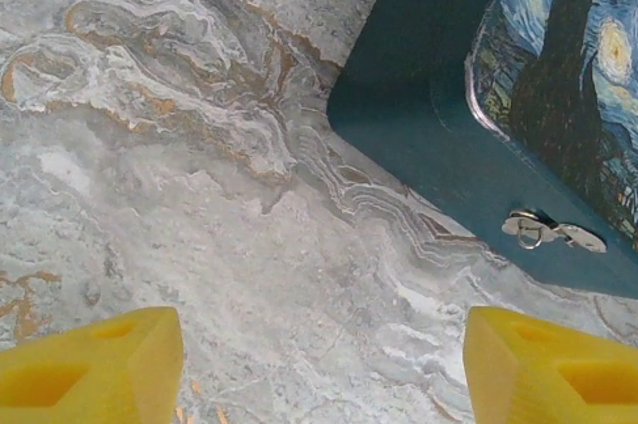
Wrist-cam up/down from the gripper axis toward the painted box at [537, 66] = Up
the painted box left-right offset from the gripper axis = 2.6 in to the right
tool tip to the painted box along axis = 3.3 in
